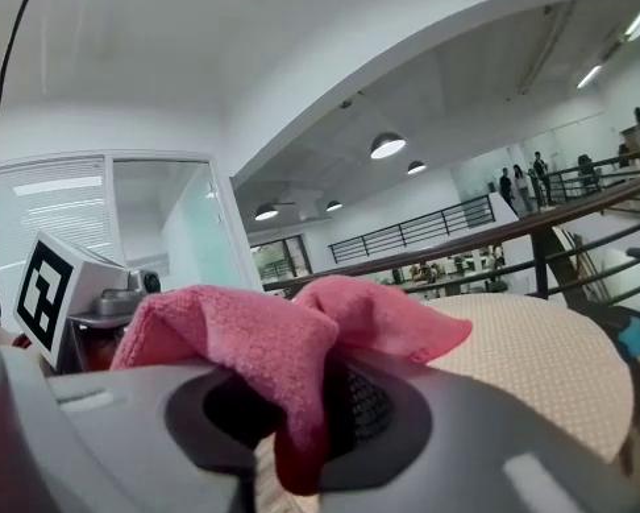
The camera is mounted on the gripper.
| lens-to-pixel [397, 232] distance (feet) | 23.7 |
| pixel [198, 218] depth (from camera) (feet) | 5.6 |
| pixel [208, 66] camera distance (feet) | 5.7 |
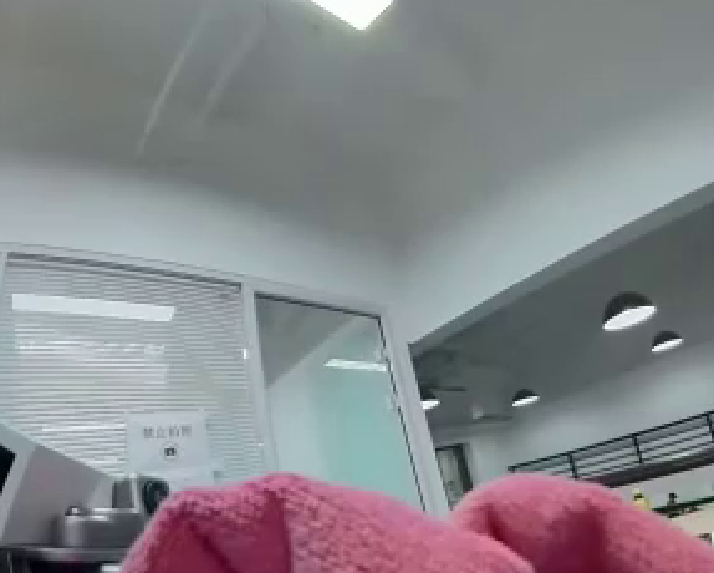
| lens-to-pixel [352, 307] distance (feet) | 8.8 |
| pixel [590, 173] depth (from camera) (feet) | 6.7 |
| pixel [454, 145] camera distance (feet) | 10.2 |
